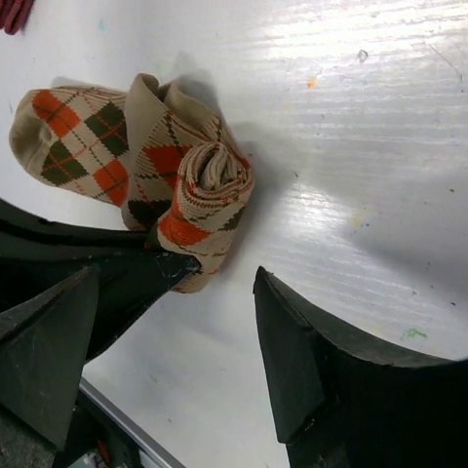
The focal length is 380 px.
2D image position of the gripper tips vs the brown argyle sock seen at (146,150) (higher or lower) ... lower
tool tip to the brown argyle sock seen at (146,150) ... 78 mm
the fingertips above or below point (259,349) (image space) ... above
